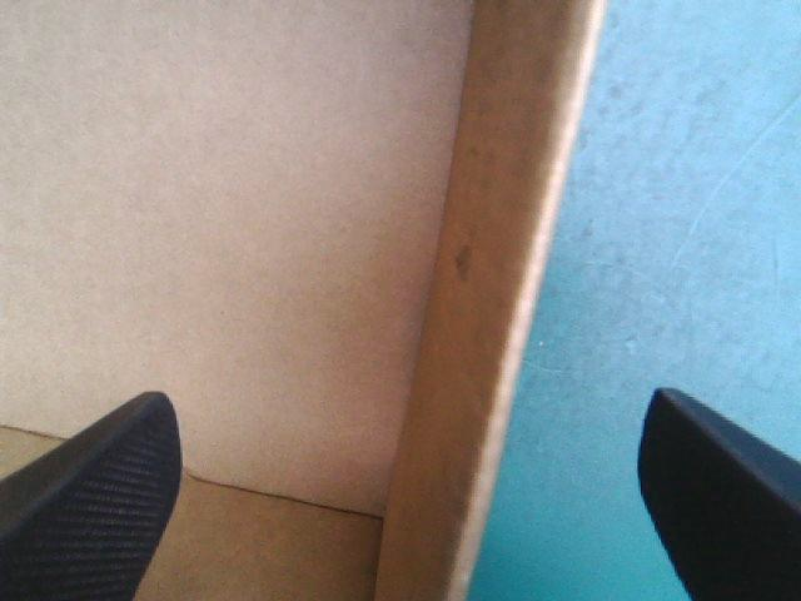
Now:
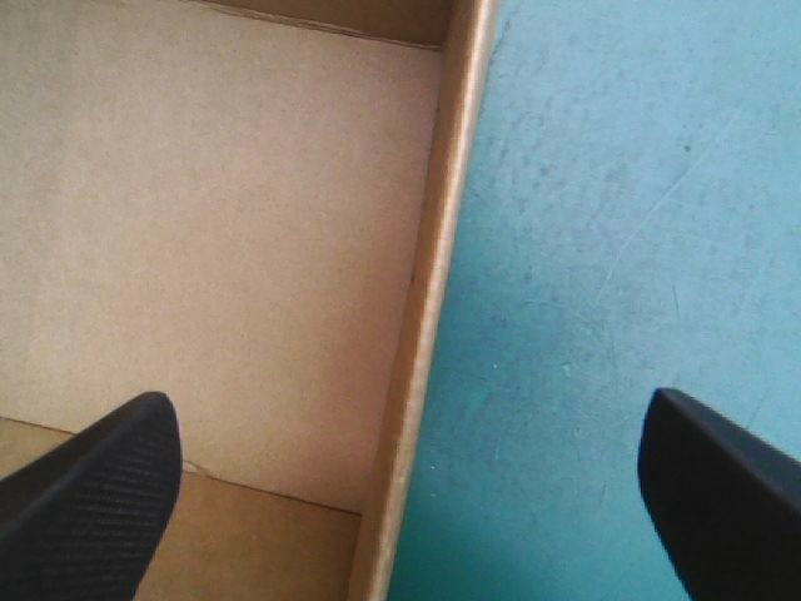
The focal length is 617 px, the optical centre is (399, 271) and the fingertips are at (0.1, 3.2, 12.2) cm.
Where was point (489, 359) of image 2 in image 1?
[535, 336]
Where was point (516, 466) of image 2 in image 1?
[562, 458]
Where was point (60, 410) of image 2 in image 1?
[5, 402]
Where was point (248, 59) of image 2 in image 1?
out of view
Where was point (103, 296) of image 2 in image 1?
[41, 265]
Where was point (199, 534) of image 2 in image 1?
[186, 539]
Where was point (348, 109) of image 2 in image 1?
[349, 7]
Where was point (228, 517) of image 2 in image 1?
[219, 521]
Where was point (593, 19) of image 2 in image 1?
out of view
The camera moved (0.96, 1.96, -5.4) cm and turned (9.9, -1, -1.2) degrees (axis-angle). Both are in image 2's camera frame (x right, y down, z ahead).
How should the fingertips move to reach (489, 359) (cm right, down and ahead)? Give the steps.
In image 1: (535, 336)
Lens distortion: small
Corrected for the turn = (535, 336) rotated by (-9.9, 1, 1.2) degrees = (549, 451)
Parallax in y = 451 - 359 = 92 px
Pixels from centre = 451 - 271 = 180 px
Depth = (focal length * move down - pixels from centre * move ahead) / parallax = (617 * 1.96 - 180 * (-5.4)) / 92 = (1209.32 - (-972)) / 92 = 2181.32 / 92 = 23.7 cm
Right of the camera = (x - centre x) * depth / focal length = (489 - 399) * 23.7 / 617 = 3.5 cm
Down from the camera = (y - centre y) * depth / focal length = (359 - 271) * 23.7 / 617 = 3.4 cm
From the fingertips = (right, down, depth) - fingertips = (3.5, 3.4, 23.7) - (0.1, 3.2, 12.2) = (3.4, 0.2, 11.5) cm
Is that point where the fingertips would close? no
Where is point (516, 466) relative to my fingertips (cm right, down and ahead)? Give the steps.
In image 1: (562, 458)
Lens distortion: small
Corrected for the turn = (562, 458) rotated by (-9.9, 1, 1.2) degrees = (580, 587)
Parallax in y = 587 - 466 = 121 px
Pixels from centre = 587 - 271 = 316 px
Depth = (focal length * move down - pixels from centre * move ahead) / parallax = (617 * 1.96 - 316 * (-5.4)) / 121 = (1209.32 - (-1706.4)) / 121 = 2915.72 / 121 = 24.1 cm
Right of the camera = (x - centre x) * depth / focal length = (516 - 399) * 24.1 / 617 = 4.6 cm
Down from the camera = (y - centre y) * depth / focal length = (466 - 271) * 24.1 / 617 = 7.6 cm
From the fingertips = (right, down, depth) - fingertips = (4.6, 7.6, 24.1) - (0.1, 3.2, 12.2) = (4.5, 4.4, 11.9) cm
Is that point where the fingertips would close? no
